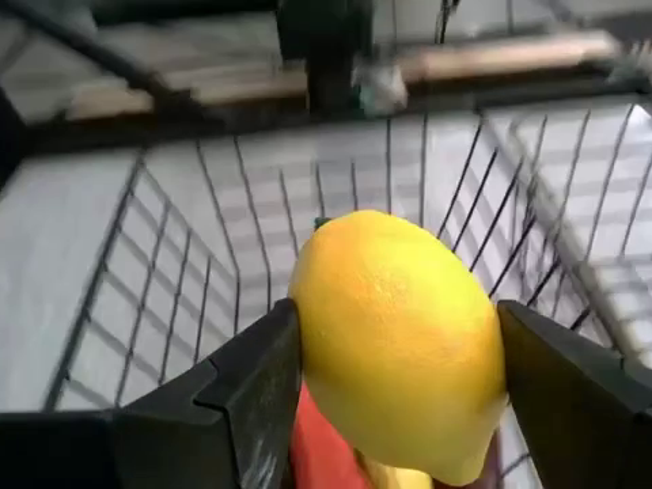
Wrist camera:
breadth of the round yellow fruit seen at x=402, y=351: 5 centimetres.
